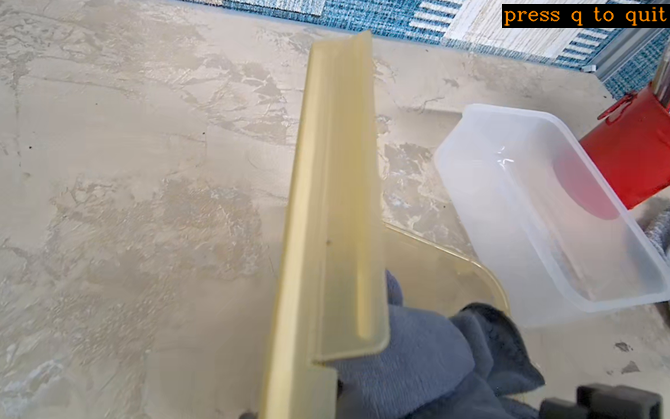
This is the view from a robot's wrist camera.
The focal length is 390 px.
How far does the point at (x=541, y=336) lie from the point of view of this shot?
355 mm
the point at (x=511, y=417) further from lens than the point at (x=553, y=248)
No
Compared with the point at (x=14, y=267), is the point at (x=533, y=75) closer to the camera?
No
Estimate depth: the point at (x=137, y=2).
373 mm
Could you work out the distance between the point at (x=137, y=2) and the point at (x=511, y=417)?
442 mm
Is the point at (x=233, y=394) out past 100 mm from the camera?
Yes
